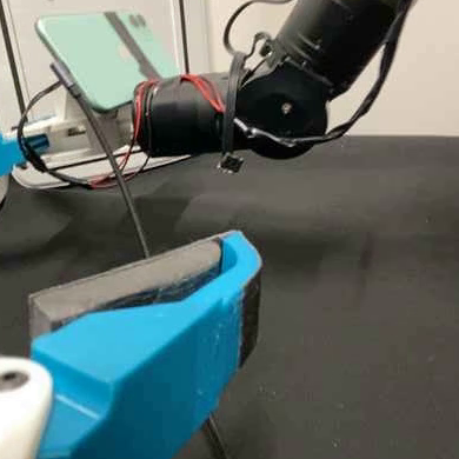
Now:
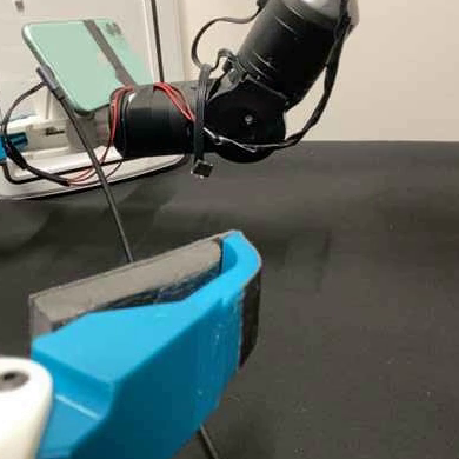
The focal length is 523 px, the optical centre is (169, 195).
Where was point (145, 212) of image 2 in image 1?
[173, 202]
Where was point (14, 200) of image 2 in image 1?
[44, 191]
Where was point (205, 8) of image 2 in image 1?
out of view
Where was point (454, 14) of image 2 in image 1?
out of view
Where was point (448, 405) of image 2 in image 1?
out of view
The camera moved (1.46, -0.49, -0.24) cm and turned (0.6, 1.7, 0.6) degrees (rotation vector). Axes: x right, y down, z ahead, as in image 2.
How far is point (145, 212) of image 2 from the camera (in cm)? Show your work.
Same point in image 1: (173, 202)
Lens distortion: small
Without the rotation = (173, 202) rotated by (-0.6, -1.7, -0.6) degrees = (158, 208)
Parallax in x = 158 - 145 = 13 px
Pixels from centre = 158 - 169 = -11 px
Depth = (focal length × move right - pixels from centre × move ahead) / parallax = (523 × 1.46 - (-11) × (-0.24)) / 13 = (763.58 - 2.64) / 13 = 760.94 / 13 = 58.5 cm
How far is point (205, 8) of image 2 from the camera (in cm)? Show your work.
Same point in image 1: out of view, so can't triangulate
Depth by eye ≈ 73.8 cm
